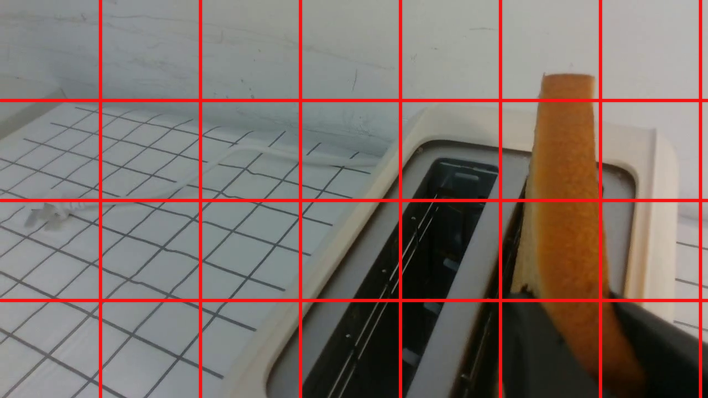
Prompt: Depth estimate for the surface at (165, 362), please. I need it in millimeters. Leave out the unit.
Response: 389

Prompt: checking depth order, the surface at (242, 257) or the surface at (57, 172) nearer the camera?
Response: surface at (242, 257)

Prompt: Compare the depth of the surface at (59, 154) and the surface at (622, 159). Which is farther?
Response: surface at (59, 154)

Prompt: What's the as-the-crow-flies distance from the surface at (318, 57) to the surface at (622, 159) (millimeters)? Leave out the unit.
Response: 358

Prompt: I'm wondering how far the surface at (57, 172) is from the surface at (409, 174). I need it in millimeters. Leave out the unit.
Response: 587

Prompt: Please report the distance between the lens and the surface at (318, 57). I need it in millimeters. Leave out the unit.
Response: 507

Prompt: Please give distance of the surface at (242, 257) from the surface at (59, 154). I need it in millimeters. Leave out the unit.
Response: 393

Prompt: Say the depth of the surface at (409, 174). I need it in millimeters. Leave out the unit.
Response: 239

